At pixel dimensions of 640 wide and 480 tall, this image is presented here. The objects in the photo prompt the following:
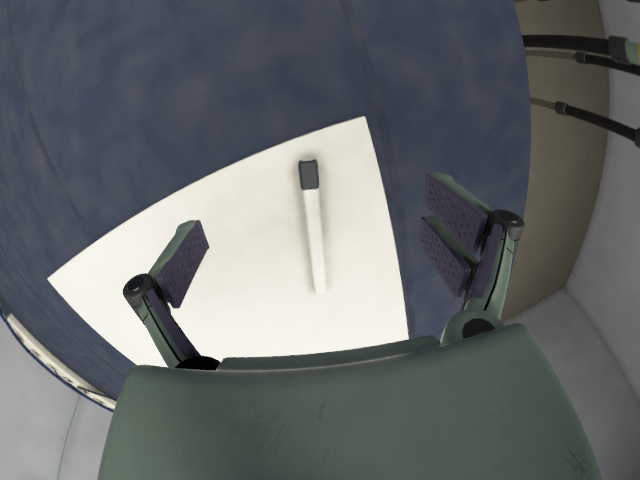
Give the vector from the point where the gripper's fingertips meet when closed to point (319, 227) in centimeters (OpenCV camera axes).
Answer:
(0.3, -0.1, 8.4)

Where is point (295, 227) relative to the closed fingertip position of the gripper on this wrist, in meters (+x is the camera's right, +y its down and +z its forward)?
(-0.018, -0.001, 0.093)

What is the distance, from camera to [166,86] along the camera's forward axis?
14.4 cm

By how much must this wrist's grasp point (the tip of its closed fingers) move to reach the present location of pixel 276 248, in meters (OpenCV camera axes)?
(-0.038, 0.018, 0.104)

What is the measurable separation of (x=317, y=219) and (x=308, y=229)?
12 mm

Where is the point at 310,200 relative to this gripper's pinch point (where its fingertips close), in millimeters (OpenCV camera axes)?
(-4, -21, 68)

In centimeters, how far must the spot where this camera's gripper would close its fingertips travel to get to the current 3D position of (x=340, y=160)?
8.3

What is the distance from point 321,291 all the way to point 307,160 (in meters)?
0.14

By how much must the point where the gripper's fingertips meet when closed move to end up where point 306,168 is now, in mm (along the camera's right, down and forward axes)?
(-7, -43, 52)

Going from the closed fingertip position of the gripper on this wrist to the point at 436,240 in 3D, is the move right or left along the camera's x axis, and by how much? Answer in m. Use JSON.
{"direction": "right", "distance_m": 0.062}

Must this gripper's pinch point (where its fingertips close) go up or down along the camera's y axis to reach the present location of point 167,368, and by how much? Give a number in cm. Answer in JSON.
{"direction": "down", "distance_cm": 3.4}

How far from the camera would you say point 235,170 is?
0.19 meters

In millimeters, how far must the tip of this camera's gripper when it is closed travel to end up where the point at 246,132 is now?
100

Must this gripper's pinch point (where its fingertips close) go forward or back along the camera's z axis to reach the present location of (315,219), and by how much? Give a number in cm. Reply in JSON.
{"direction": "forward", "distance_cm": 7.8}

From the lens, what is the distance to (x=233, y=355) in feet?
1.12

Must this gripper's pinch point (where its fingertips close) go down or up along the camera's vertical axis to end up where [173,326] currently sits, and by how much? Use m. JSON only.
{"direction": "down", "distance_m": 0.037}

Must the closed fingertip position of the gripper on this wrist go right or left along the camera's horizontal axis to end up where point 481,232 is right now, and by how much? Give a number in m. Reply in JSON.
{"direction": "right", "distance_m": 0.066}

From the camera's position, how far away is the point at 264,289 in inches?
10.38

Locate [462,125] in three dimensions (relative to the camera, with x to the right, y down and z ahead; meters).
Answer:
(0.125, -0.100, 0.179)
